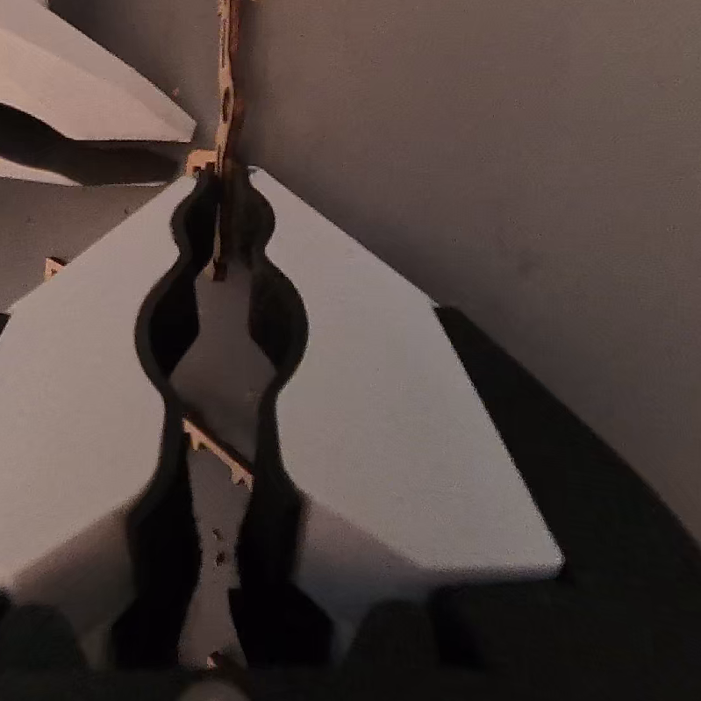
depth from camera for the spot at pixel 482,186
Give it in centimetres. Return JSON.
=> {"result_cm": 11.9}
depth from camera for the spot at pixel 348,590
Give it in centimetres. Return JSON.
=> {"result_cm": 7.5}
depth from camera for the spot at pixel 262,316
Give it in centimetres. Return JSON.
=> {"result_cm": 11.0}
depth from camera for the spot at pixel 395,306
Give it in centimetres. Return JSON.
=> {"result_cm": 9.9}
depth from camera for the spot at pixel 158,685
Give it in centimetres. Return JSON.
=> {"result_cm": 5.6}
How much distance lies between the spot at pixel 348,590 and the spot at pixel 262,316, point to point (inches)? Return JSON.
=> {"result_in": 1.9}
